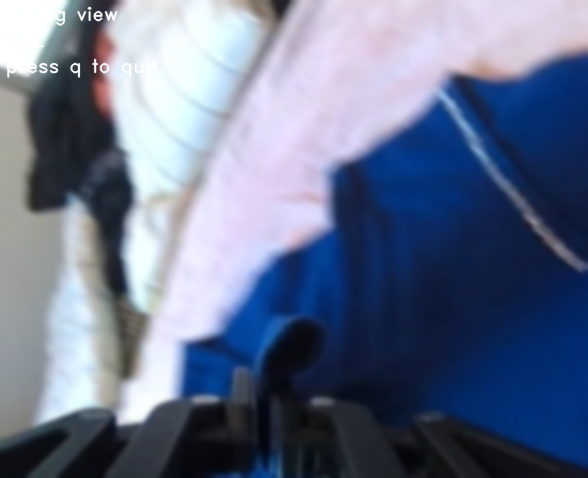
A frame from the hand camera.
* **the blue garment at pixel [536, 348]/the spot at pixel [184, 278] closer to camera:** the blue garment at pixel [536, 348]
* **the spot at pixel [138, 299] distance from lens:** 69.7 centimetres
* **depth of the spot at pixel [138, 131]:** 63.6 centimetres
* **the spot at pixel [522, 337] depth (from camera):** 18.3 centimetres
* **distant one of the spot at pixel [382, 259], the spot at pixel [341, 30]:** the spot at pixel [341, 30]
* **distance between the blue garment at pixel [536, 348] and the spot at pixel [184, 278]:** 45.6 centimetres
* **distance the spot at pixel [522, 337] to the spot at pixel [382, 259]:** 9.9 centimetres
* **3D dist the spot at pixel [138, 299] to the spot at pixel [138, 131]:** 23.6 centimetres
